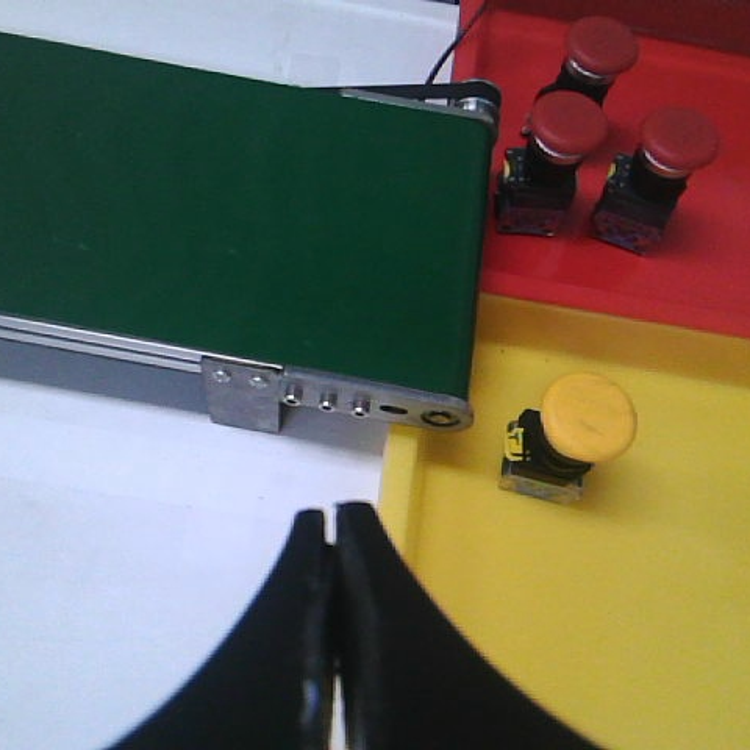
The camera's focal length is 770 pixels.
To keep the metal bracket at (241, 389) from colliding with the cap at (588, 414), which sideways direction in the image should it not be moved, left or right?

right

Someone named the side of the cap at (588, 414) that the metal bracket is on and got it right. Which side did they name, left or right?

left

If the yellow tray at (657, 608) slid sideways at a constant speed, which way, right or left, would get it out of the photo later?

left

